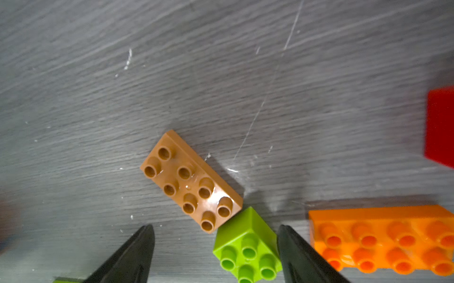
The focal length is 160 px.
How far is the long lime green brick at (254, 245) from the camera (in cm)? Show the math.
True size ≈ 3.6 cm
Edges: (227, 270), (272, 230)
Size in the image = √((272 - 227)² + (270 - 230)²) = 60 px
Distance from the camera = focal length × true size / size in the image = 160 × 3.6 / 60 = 9.6 cm
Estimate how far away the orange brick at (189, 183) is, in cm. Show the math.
True size ≈ 3.3 cm
Edges: (174, 200), (208, 165)
Size in the image = √((208 - 174)² + (200 - 165)²) = 49 px
Distance from the camera = focal length × true size / size in the image = 160 × 3.3 / 49 = 10.8 cm
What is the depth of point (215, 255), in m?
0.100
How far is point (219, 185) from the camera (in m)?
0.097
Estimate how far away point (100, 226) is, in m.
0.145
